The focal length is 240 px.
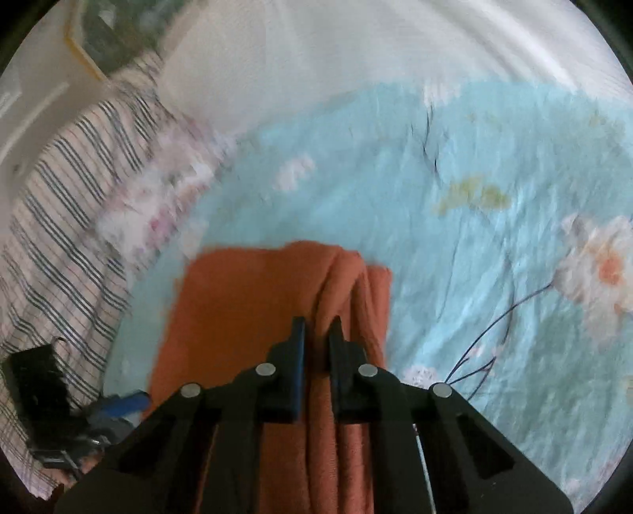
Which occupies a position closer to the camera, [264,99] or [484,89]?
[484,89]

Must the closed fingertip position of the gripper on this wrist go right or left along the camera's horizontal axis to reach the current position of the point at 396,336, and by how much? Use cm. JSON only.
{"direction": "right", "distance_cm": 5.7}

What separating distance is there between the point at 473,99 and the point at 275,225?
12.29 inches

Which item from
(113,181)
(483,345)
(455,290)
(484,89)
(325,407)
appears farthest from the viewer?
(113,181)

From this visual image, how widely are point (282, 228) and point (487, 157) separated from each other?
243 mm

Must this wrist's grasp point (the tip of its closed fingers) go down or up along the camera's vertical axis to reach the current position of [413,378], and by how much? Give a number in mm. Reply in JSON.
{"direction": "down", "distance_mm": 41}

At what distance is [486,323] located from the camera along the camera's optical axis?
0.132 meters

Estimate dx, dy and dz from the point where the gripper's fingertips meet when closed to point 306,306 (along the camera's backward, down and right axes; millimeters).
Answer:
(0, -12, -5)

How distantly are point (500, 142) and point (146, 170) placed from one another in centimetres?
71.6

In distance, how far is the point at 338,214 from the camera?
9.87 inches

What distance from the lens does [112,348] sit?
0.389m

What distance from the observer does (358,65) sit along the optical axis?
0.914 ft

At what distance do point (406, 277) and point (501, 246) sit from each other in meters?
0.084

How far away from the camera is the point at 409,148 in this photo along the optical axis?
235 millimetres

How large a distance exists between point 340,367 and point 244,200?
13.45 inches

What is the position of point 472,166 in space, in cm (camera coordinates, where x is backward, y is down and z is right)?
(-18.5, -9.0, 15.3)

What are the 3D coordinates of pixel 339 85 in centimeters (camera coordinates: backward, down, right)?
(-32.5, -28.7, 4.3)

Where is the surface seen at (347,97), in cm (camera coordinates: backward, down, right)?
(-33.9, -27.3, 5.7)

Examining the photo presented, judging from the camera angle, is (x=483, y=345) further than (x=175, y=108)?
No

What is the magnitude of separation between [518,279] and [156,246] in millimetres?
643

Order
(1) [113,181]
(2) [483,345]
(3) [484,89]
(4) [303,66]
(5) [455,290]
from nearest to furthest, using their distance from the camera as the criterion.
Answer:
(2) [483,345] → (5) [455,290] → (3) [484,89] → (4) [303,66] → (1) [113,181]

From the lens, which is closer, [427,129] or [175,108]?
[427,129]

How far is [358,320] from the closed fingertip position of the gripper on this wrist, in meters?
0.024

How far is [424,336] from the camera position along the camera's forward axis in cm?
15.0

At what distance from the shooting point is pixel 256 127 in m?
0.476

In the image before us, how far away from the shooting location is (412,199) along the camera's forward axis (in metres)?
0.208

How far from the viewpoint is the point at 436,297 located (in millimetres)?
160
